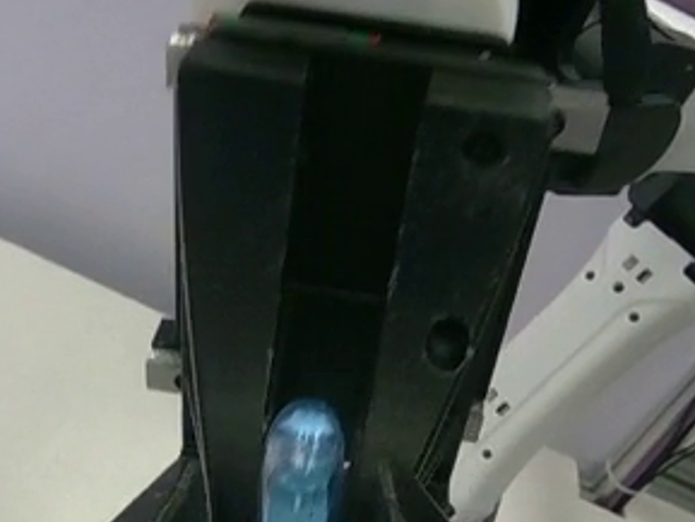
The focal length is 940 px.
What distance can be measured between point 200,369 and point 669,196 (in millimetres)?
395

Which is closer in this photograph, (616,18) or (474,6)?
(474,6)

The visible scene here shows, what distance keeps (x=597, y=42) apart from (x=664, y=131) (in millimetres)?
37

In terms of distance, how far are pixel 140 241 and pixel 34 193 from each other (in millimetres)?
99

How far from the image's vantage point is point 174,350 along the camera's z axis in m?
0.221

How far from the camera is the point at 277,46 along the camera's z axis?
16.0 centimetres

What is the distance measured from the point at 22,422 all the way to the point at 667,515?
2.031 feet

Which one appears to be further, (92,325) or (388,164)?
(92,325)

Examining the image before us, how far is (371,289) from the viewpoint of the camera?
16.5cm

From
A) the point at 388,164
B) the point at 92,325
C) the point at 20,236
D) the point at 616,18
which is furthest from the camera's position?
the point at 20,236

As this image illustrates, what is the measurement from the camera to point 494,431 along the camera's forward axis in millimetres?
519

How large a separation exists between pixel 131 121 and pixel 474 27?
649 mm

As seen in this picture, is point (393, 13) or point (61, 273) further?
point (61, 273)

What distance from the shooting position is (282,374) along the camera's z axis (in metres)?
0.166

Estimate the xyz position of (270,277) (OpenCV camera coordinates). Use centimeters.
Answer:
(-1.3, 0.3, 16.0)

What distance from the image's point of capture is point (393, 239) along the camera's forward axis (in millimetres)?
164

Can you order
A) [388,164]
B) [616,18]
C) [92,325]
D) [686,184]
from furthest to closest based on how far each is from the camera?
[92,325]
[686,184]
[616,18]
[388,164]

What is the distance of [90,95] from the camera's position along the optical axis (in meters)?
0.774

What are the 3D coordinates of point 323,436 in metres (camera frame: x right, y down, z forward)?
(-0.004, 0.027, 0.143)

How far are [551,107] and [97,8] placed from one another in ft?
2.135

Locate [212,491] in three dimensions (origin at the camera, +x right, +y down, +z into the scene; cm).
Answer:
(-2.3, 4.0, 15.7)

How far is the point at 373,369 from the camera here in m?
0.164

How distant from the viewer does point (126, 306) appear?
798 millimetres
